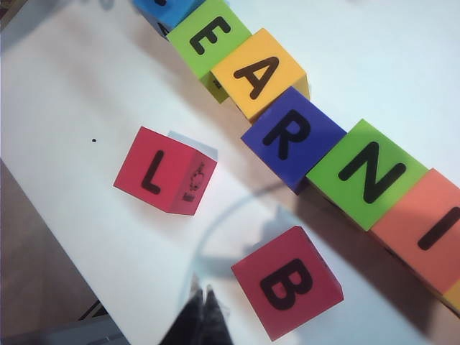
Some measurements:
The lateral move that lines the hand up with the orange block at 419,229 is 11 cm to the right.
In this image, the green block at 364,200 sits on the gripper's right.
In the photo, the blue block at 292,134 is found to the right of the gripper.
Depth-wise, along the approach, the orange block at 419,229 lies in front of the fingers by 8 cm.
